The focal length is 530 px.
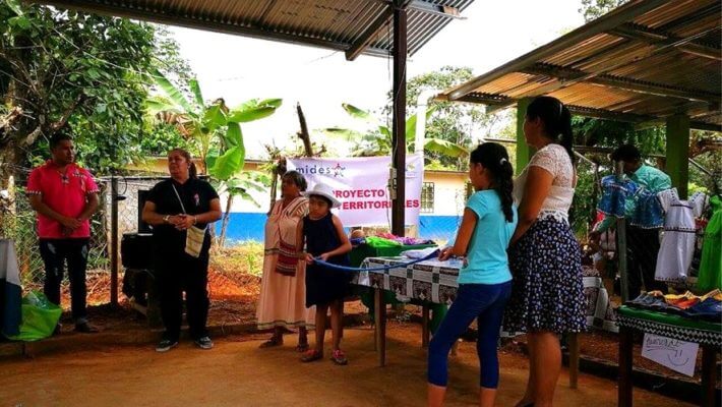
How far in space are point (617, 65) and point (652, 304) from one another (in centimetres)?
382

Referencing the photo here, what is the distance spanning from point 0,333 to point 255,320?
2336mm

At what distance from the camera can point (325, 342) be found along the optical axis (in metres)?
5.12

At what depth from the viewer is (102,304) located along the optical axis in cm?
620

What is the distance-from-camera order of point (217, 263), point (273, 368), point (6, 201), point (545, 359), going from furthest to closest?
1. point (217, 263)
2. point (6, 201)
3. point (273, 368)
4. point (545, 359)

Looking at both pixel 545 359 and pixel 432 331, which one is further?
pixel 432 331

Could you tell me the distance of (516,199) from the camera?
284 centimetres

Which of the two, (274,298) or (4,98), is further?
(4,98)

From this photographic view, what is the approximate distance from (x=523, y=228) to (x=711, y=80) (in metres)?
5.22

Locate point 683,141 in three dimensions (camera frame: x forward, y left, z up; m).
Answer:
(7.43, -4.56, 0.87)

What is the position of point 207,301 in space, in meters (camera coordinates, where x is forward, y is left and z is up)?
(4.96, 1.44, -0.93)

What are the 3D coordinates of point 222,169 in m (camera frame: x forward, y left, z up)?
(8.60, 2.27, 0.56)

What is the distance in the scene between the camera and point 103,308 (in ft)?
19.6

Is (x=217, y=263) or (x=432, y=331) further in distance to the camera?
(x=217, y=263)

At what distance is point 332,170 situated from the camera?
6.38 meters

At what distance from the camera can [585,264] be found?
5586 mm

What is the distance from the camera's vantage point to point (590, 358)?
163 inches

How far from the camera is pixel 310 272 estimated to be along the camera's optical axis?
13.9ft

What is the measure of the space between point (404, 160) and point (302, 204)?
179 centimetres

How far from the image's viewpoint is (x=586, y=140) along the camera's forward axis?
379 inches

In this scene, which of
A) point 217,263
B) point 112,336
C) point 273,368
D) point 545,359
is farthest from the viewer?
point 217,263

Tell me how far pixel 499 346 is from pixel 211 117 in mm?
5904

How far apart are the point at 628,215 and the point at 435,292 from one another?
267 centimetres
